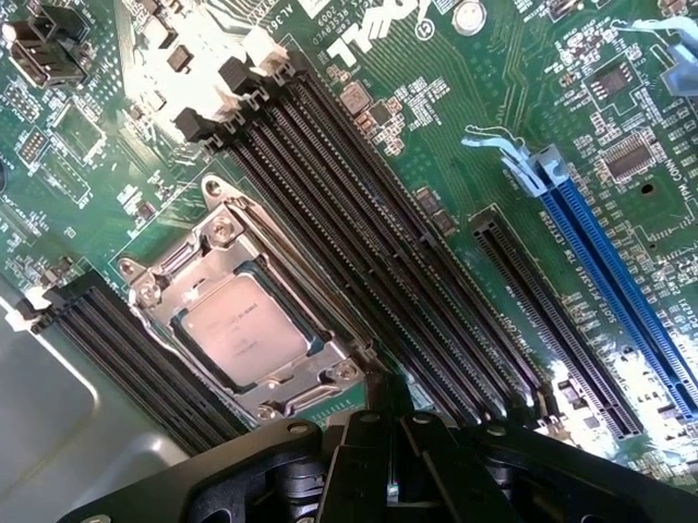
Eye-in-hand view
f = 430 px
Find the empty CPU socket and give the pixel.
This image doesn't seem to have an empty CPU socket in it.
